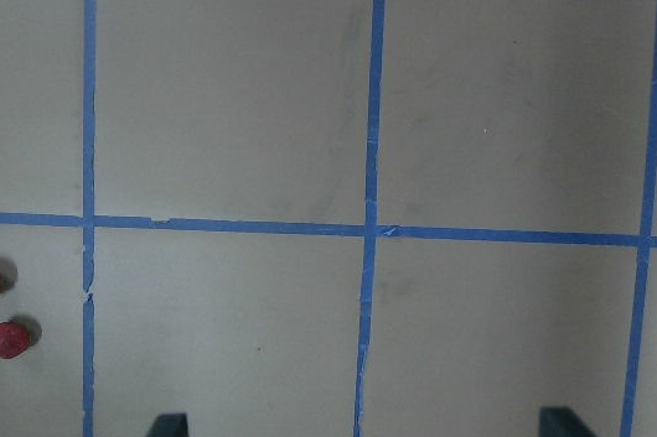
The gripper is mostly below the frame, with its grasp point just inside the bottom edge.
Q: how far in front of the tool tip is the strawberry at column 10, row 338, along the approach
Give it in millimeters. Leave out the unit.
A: 316
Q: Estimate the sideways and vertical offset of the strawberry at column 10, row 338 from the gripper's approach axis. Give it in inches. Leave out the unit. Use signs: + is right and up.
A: (-10.8, -3.1)
